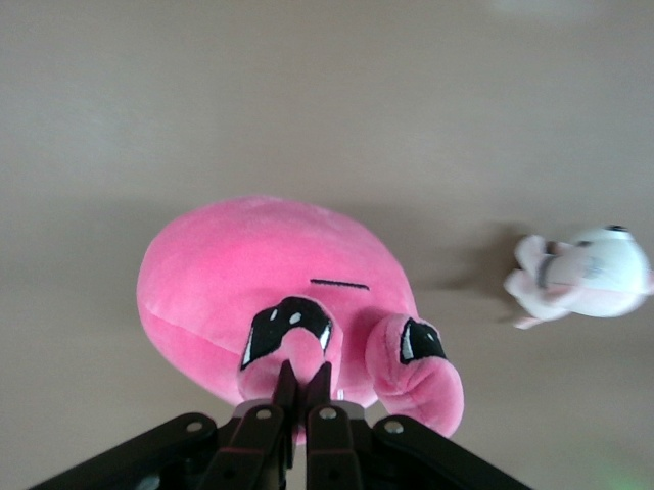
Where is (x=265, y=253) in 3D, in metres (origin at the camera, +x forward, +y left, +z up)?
(0.209, 0.034, -0.002)

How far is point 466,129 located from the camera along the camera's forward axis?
1.782 ft

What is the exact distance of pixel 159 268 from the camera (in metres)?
0.21

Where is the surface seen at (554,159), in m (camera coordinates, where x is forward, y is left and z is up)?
(0.576, -0.328, 0.132)

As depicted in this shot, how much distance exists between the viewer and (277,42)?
47.9cm

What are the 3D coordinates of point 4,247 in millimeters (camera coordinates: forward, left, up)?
(477, 396, 2)

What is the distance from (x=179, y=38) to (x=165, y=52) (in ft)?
0.08

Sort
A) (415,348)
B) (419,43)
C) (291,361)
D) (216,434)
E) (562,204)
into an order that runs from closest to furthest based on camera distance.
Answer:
(216,434)
(291,361)
(415,348)
(419,43)
(562,204)

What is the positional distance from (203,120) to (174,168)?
0.229ft

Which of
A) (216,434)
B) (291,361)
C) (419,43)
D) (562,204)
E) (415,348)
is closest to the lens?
(216,434)

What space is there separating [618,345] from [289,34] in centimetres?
71.6

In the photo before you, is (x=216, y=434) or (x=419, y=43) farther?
(x=419, y=43)

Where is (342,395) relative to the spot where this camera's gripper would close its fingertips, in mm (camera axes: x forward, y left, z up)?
(30, -16, -10)

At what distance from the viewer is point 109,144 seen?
47.2 cm

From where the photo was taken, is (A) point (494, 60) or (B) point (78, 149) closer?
(B) point (78, 149)

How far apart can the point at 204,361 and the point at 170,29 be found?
0.43 metres

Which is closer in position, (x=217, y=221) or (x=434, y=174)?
(x=217, y=221)

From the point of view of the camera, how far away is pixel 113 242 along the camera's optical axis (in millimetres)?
497

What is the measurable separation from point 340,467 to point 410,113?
504 mm

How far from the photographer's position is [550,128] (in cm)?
56.4

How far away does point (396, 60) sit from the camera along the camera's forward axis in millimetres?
508

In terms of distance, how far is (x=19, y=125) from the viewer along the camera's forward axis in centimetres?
45.2

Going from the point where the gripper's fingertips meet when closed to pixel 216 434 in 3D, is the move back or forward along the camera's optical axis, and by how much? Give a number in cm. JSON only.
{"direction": "back", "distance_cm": 5.1}

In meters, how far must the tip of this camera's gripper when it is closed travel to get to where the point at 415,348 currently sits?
0.06

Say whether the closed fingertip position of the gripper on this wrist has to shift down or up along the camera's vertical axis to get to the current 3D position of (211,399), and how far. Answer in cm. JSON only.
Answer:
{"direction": "down", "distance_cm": 15.3}

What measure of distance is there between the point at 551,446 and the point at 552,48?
2.131 feet

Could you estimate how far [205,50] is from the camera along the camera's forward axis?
1.535ft
